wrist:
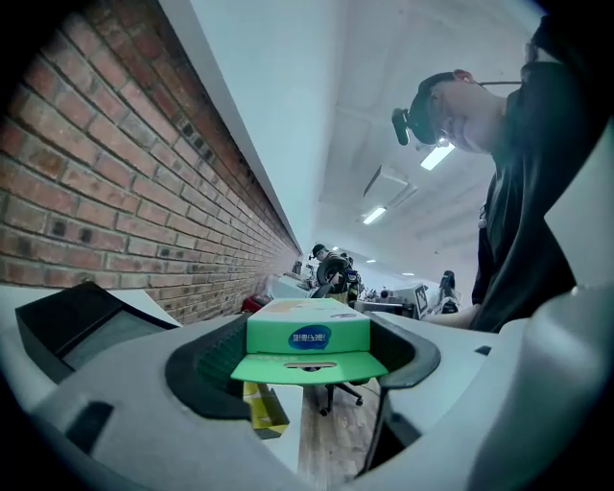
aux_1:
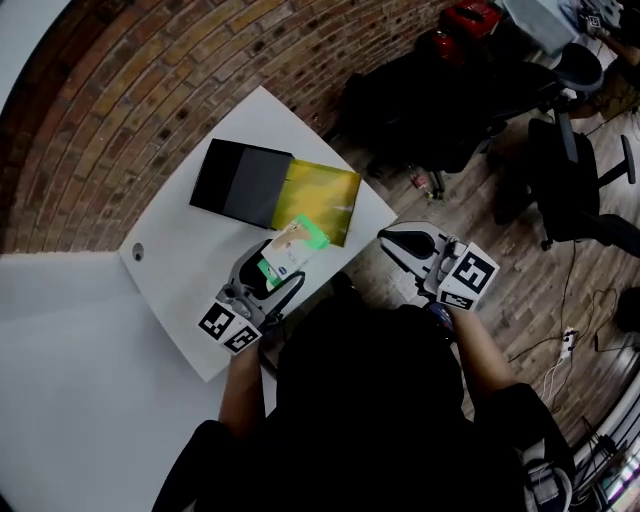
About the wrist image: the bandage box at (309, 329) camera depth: 0.09 m.
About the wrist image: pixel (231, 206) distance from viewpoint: 0.75 m.
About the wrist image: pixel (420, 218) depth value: 3.42 m.
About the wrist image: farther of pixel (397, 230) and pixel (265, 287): Pixel (397, 230).
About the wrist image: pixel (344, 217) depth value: 4.66 m.
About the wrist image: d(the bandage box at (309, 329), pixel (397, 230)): 5.46 m.
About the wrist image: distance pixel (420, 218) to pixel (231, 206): 4.51 m.
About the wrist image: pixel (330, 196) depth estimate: 3.89 m.
